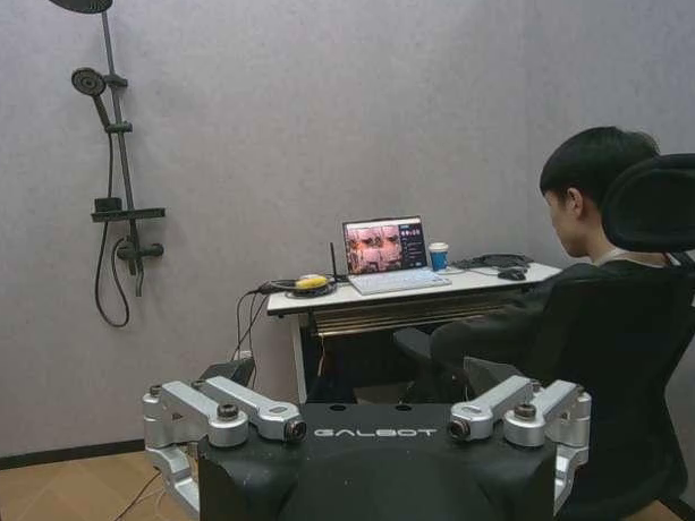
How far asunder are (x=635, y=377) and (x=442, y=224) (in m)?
1.29

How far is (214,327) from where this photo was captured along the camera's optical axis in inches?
79.58

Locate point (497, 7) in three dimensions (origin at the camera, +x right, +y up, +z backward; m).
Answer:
(0.675, 1.145, -2.008)

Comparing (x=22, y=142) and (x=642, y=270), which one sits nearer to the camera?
(x=642, y=270)

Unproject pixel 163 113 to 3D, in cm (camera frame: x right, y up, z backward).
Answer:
(-78.9, 63.1, -188.5)

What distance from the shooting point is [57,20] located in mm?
1789

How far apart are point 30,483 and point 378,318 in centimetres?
166.8

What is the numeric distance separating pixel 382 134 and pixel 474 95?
0.46 m

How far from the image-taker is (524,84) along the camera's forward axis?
2.07 metres

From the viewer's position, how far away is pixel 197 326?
201.1 centimetres

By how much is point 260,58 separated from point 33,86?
3.101 feet

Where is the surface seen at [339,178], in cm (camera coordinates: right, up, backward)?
(-3.6, 37.2, -201.6)

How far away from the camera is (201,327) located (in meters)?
2.01

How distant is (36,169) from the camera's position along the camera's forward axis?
6.052ft

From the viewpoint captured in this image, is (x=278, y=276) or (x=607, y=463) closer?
(x=607, y=463)

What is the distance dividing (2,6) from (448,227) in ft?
6.84

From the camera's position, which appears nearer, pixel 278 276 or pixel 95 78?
pixel 95 78

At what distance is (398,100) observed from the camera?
2006mm

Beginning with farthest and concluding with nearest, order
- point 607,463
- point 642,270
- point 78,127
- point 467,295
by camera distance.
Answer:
point 78,127 → point 467,295 → point 607,463 → point 642,270

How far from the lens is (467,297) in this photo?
5.711 feet

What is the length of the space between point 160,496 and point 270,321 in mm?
809

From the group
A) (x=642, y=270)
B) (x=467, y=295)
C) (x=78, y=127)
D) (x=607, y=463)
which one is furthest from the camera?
(x=78, y=127)

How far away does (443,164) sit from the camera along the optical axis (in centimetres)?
206.9
